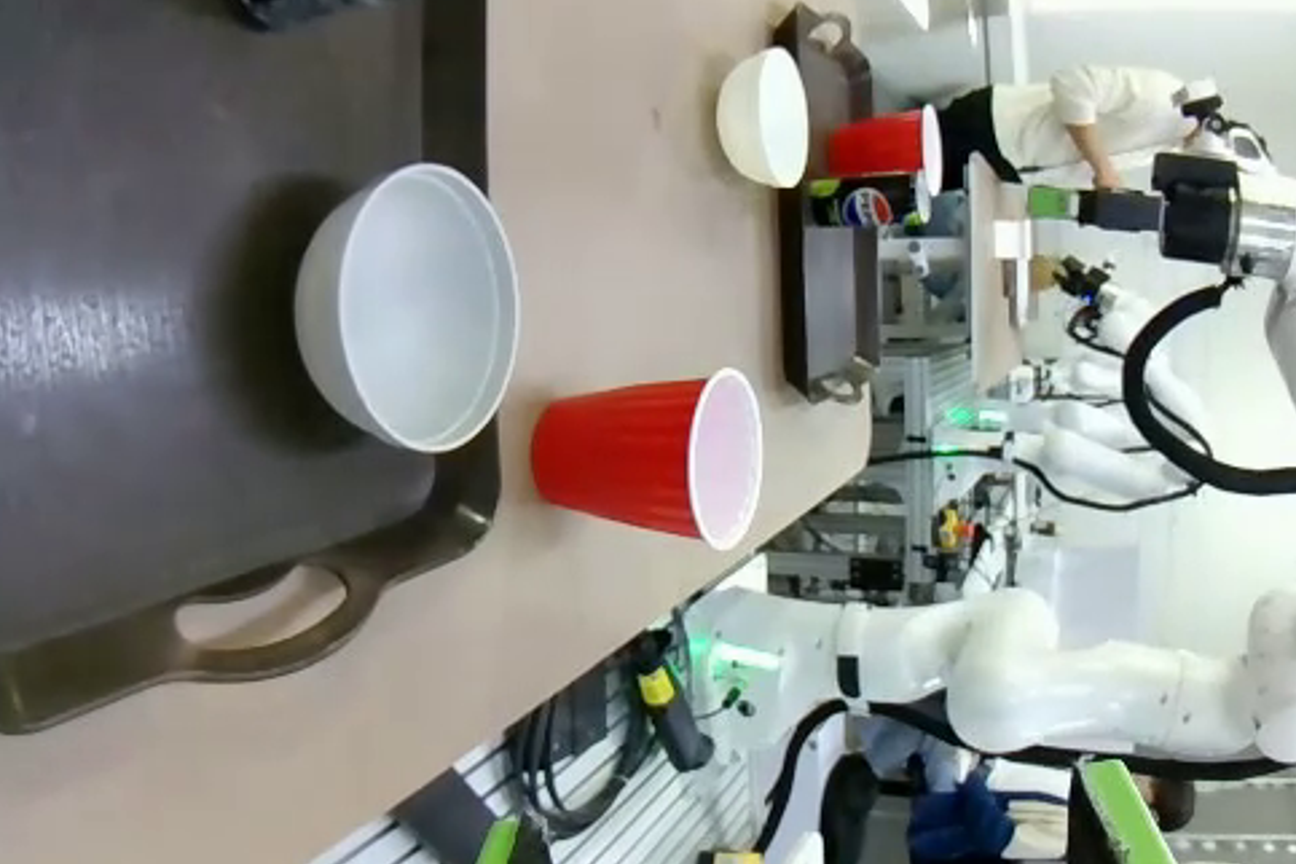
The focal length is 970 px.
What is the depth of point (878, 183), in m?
0.902
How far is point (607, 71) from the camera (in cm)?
59.2
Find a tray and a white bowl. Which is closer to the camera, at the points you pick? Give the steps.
Tray: pixel (130, 162), depth ≈ 28.0 cm
White bowl: pixel (409, 288), depth ≈ 39.7 cm
Comparison: 28.0 < 39.7
Closer: tray
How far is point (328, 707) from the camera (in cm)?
39.5
